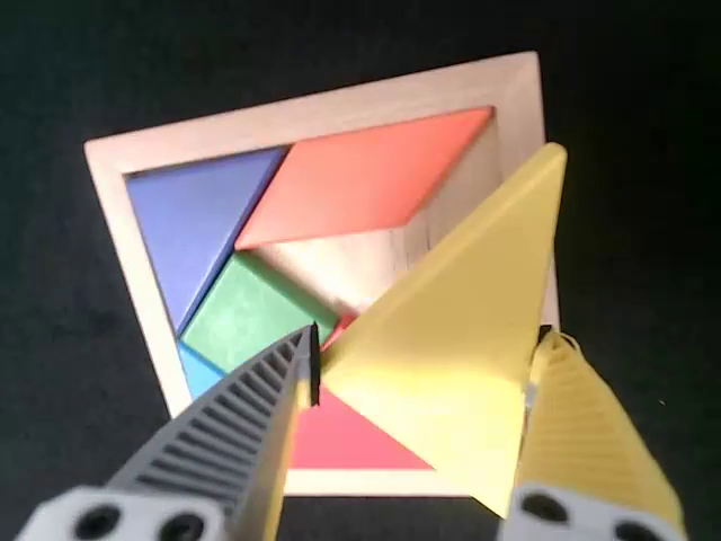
Input: Check which of the green square located at (242, 327) and the orange parallelogram located at (366, 174) is farther from the camera.
Output: the green square
Input: I need the actual distance from the orange parallelogram located at (366, 174) to the square wooden tray located at (305, 113), not the on-screen one. Use centimeters. Roughly is fine.
Output: 2 cm
Input: What depth would a depth sensor at the camera report for the dark blue triangle located at (193, 215)? Use centimeters. Roughly is fine.
Output: 15 cm
